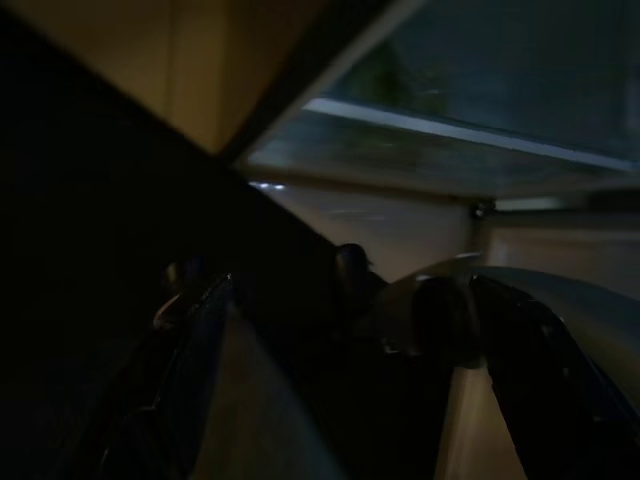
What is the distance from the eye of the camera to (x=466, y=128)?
0.440 meters

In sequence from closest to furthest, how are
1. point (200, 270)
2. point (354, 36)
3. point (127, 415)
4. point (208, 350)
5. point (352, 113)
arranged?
point (127, 415), point (208, 350), point (354, 36), point (352, 113), point (200, 270)

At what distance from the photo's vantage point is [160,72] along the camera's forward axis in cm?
62.5

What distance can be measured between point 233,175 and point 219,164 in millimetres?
27

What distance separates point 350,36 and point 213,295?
16.7 cm

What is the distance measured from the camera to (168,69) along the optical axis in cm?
62.9

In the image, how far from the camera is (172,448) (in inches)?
2.77

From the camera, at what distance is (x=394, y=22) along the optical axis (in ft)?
0.635

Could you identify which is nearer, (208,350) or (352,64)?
(208,350)

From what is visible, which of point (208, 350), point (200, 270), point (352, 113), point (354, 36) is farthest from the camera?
point (200, 270)

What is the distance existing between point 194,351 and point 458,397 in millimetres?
801

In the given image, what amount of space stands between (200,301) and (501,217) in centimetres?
77.4

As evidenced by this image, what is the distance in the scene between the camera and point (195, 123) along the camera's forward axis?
630 mm

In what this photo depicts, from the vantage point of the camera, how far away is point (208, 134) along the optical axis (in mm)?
636

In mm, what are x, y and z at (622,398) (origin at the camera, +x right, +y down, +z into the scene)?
(50, 27, 67)

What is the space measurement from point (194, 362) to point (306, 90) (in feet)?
0.757

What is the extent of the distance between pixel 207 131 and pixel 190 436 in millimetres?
613

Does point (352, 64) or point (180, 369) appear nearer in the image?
point (180, 369)

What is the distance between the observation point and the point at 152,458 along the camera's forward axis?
6.8 cm

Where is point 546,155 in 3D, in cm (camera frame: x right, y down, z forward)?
(27.2, -10.0, 49.3)

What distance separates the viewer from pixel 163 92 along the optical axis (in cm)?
62.3

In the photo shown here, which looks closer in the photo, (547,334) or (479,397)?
(547,334)

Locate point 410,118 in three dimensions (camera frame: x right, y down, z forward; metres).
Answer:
(0.087, -0.119, 0.406)
